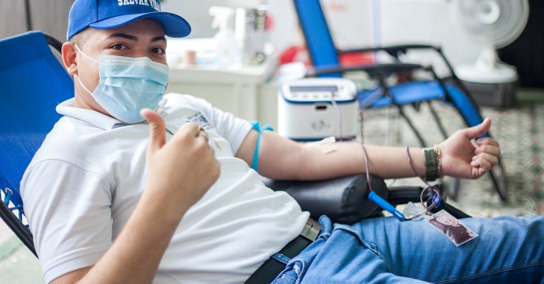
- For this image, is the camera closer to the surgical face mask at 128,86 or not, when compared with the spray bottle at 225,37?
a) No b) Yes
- b) Yes
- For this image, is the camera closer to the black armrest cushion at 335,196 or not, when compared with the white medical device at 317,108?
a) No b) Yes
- b) Yes
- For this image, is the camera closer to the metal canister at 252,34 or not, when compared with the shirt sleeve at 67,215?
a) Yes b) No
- b) No
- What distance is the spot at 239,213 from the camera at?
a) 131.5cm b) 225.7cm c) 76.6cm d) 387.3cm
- a) 131.5cm
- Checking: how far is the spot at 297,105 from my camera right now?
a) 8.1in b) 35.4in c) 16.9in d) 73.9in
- d) 73.9in
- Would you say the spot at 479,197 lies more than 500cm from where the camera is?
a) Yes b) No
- b) No
